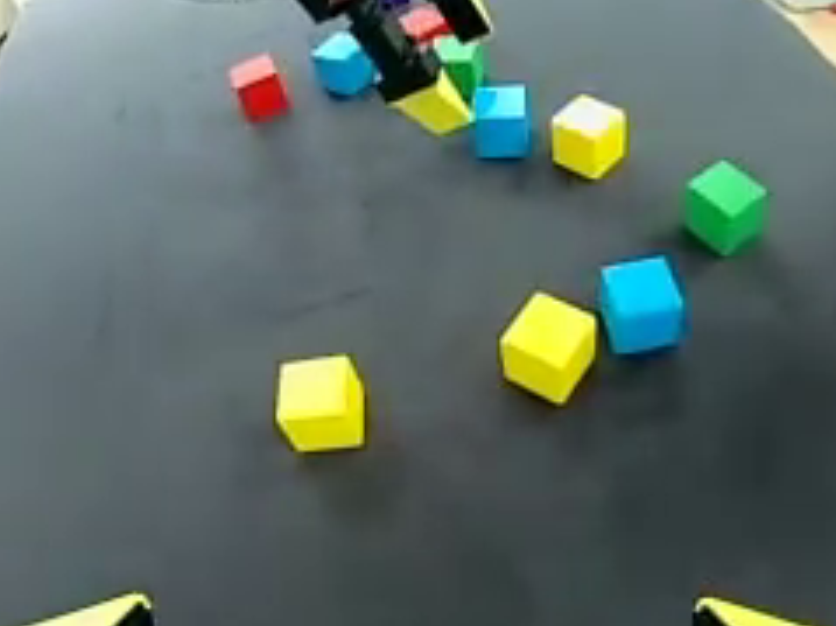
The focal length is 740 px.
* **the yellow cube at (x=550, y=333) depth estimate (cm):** 31
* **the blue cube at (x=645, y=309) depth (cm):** 31
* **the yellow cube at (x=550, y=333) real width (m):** 0.04
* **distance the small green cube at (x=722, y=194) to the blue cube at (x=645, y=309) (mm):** 83
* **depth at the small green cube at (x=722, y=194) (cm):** 33
